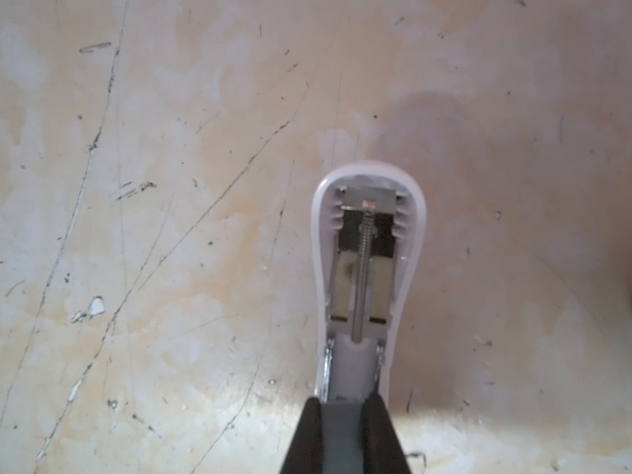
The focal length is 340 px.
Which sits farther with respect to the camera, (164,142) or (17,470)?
(17,470)

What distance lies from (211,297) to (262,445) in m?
0.05

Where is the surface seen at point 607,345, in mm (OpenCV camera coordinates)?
(96, 33, 107)

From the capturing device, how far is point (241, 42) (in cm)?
12.1

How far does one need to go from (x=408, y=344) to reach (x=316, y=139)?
7.4 centimetres

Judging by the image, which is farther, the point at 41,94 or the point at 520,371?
the point at 41,94

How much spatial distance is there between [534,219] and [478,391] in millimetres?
58

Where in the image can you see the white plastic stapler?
(366, 243)

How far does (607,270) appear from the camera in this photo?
0.10 metres

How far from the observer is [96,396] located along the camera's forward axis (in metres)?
0.14

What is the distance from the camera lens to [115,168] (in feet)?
0.43

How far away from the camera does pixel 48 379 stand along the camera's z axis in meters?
0.14

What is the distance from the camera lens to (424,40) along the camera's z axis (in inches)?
4.33

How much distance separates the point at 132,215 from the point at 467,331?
0.418 ft

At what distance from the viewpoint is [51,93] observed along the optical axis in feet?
0.44

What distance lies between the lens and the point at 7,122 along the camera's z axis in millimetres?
139

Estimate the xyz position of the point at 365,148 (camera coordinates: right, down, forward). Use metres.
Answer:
(0.018, -0.029, 0.116)

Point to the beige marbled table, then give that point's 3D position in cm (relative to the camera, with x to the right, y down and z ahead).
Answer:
(55, 191), at (-9.9, -1.7, 13.7)
